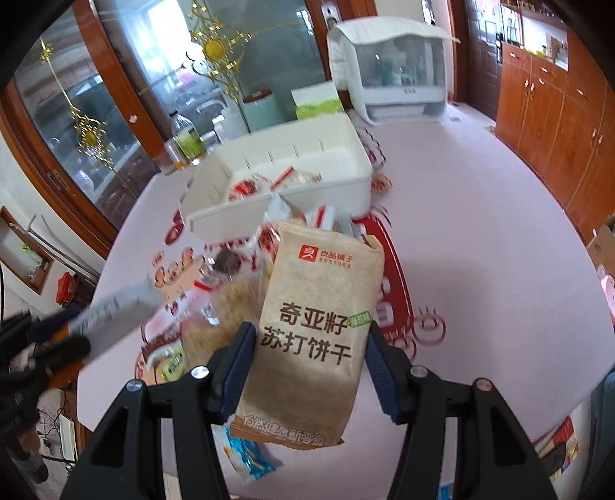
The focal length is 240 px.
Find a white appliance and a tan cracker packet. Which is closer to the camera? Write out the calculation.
White appliance: at (404, 73), depth ≈ 38.8 cm
Tan cracker packet: at (300, 391), depth ≈ 10.0 cm
Comparison: 10.0 < 38.8
Closer to the camera: tan cracker packet
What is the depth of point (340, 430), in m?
0.094
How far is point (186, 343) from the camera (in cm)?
25.0
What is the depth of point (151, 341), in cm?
30.5
